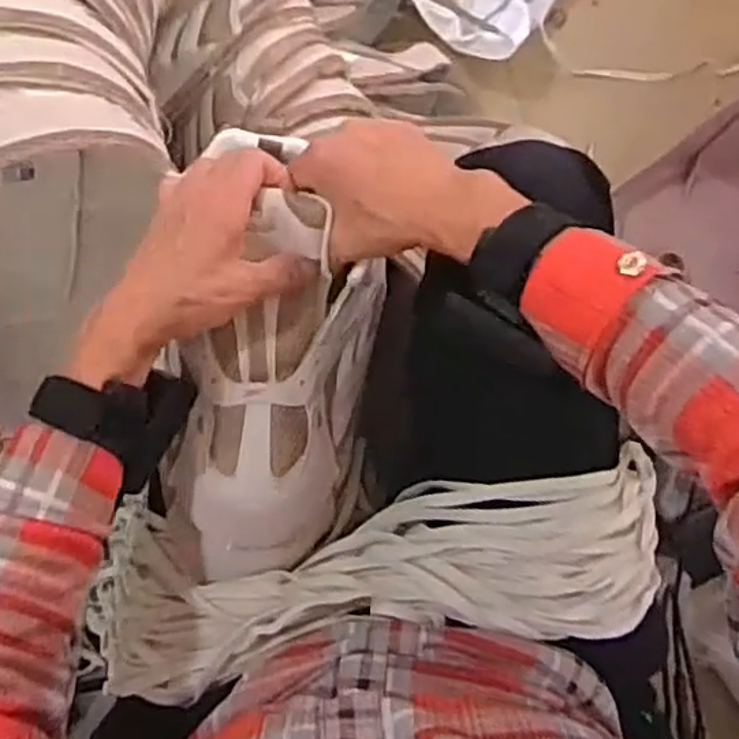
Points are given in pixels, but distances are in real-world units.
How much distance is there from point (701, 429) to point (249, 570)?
27.0 centimetres

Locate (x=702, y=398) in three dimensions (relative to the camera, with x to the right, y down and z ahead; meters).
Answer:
(0.136, 0.012, 0.340)

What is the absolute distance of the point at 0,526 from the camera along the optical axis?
389mm

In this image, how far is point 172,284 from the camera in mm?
439

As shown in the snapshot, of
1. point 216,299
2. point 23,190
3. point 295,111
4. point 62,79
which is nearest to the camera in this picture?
point 216,299

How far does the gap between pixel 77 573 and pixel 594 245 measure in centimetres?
29.3

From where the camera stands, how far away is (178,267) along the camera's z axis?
44.3 centimetres

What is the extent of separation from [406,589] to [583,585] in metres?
0.10

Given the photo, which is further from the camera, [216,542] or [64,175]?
[64,175]

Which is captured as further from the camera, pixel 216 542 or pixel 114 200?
pixel 114 200

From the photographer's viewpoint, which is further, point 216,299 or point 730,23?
point 730,23

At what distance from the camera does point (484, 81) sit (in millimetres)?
929

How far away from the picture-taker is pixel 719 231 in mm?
942

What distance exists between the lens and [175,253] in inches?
17.55

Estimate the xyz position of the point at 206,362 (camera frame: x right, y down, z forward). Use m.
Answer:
(-0.094, -0.004, 0.485)

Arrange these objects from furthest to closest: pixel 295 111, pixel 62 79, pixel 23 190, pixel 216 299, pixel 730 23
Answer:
pixel 730 23
pixel 295 111
pixel 23 190
pixel 62 79
pixel 216 299

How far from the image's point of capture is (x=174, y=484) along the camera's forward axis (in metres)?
0.50

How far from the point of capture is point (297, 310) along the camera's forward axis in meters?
0.48

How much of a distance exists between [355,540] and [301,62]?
357 millimetres

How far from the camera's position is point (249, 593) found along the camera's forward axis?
0.49 meters

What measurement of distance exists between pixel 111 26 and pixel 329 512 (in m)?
0.34

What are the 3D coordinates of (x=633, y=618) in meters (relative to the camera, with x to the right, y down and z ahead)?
(0.156, 0.148, 0.493)

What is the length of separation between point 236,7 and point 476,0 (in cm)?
36.3
